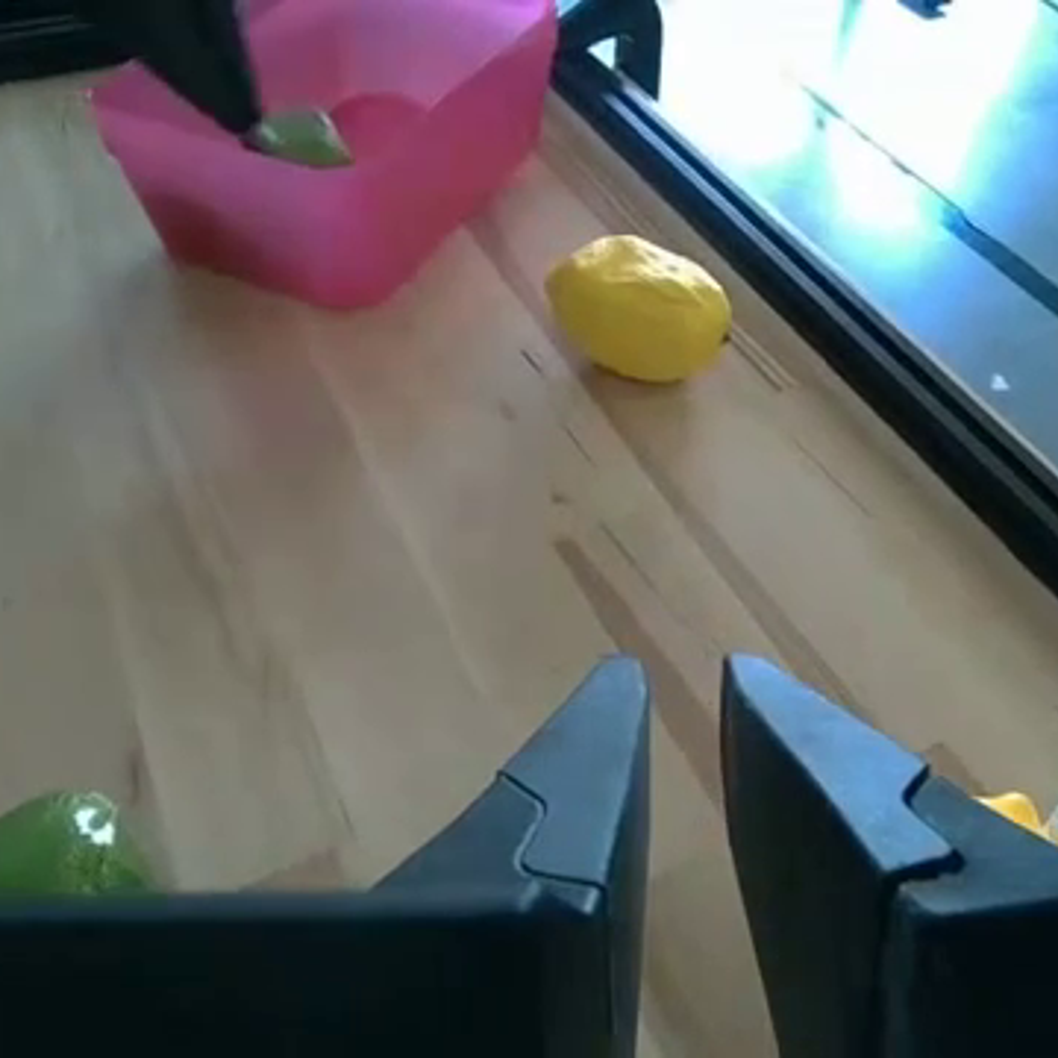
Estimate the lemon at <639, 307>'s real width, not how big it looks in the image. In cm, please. 5 cm
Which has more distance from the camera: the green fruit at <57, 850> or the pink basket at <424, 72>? the pink basket
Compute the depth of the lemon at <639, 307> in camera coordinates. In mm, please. 340 mm
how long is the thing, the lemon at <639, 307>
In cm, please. 7 cm
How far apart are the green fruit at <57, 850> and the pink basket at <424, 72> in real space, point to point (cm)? 42 cm
